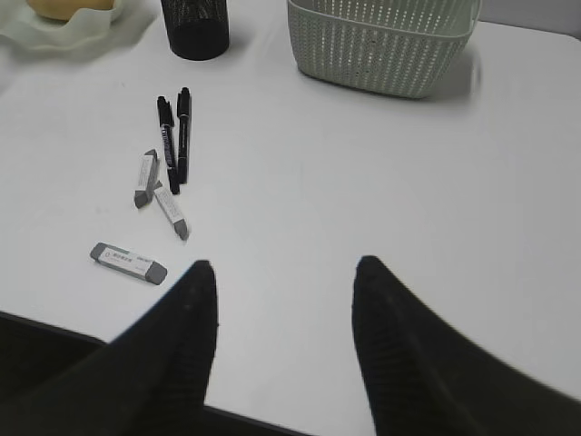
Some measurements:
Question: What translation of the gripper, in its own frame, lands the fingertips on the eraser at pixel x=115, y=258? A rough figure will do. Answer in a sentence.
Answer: It's 14 cm to the left, 12 cm down and 22 cm forward.

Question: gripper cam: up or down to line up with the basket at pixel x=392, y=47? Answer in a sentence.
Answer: For the fingers to point right at the basket at pixel x=392, y=47, the wrist-cam view says move up.

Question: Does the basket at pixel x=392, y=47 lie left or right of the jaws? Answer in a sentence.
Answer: For alignment with the basket at pixel x=392, y=47, the direction of travel is right.

